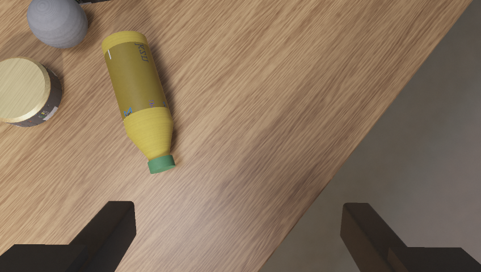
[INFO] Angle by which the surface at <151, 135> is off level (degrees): 25 degrees
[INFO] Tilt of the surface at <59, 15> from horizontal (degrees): 36 degrees
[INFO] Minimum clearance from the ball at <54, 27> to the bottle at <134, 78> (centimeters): 4 cm
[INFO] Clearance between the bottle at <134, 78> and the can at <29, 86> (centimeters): 7 cm
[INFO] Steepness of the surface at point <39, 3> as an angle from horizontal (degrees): 9 degrees
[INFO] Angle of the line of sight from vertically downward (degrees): 10 degrees
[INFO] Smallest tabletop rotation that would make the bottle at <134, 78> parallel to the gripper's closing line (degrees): 70 degrees
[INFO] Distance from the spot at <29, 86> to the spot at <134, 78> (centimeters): 13 cm
